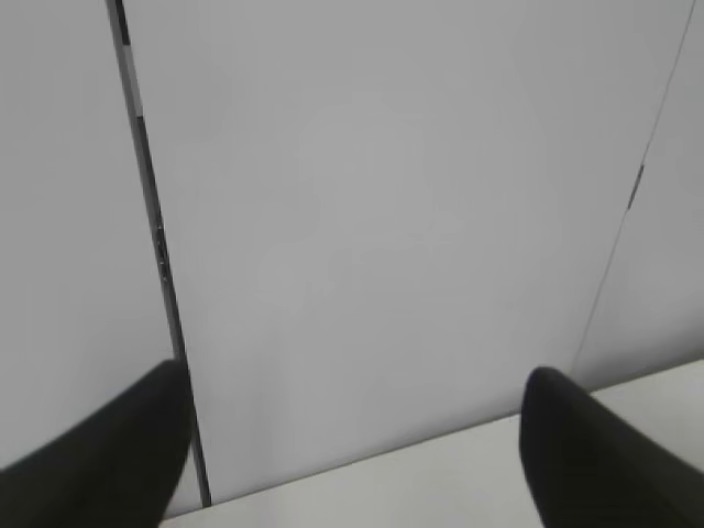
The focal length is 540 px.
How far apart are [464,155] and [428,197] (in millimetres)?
40

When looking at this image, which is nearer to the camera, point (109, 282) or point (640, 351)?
point (109, 282)

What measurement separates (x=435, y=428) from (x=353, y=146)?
343 mm

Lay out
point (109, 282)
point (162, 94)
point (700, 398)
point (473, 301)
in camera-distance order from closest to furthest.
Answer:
point (162, 94), point (109, 282), point (473, 301), point (700, 398)

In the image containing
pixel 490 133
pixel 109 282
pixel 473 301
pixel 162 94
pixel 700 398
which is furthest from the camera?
pixel 700 398

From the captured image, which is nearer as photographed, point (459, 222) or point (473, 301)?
point (459, 222)

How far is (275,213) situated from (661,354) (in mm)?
546

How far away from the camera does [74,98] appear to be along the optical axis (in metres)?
0.291

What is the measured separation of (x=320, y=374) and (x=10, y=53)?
31.4 centimetres

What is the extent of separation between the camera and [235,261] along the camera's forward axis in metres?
0.372

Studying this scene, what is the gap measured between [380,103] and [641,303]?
40.6 cm

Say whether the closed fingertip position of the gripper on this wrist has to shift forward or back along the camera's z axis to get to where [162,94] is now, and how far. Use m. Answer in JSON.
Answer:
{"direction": "forward", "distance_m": 0.184}

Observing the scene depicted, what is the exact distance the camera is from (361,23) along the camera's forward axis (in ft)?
1.051

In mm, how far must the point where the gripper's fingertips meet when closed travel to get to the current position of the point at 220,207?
251

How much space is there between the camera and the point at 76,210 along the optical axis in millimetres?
320

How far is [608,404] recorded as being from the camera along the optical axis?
600 mm

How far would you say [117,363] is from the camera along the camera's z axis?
383 millimetres

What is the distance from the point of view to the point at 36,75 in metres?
0.278

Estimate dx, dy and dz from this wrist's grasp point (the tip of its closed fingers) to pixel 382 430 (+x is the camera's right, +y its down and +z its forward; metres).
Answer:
(0.027, 0.147, 0.416)

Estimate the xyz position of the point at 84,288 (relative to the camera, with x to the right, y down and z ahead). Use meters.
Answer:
(-0.170, 0.027, 0.345)

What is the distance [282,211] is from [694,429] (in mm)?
506

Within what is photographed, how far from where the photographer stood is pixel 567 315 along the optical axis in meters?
0.547

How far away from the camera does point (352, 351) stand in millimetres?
460

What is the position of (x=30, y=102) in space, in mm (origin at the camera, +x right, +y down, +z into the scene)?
(-167, -75, 284)

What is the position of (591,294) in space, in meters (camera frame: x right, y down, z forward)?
(0.239, 0.048, 0.544)

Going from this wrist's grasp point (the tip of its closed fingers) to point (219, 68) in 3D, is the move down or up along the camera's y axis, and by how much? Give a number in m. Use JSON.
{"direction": "up", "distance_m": 0.135}

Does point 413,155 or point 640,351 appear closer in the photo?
point 413,155
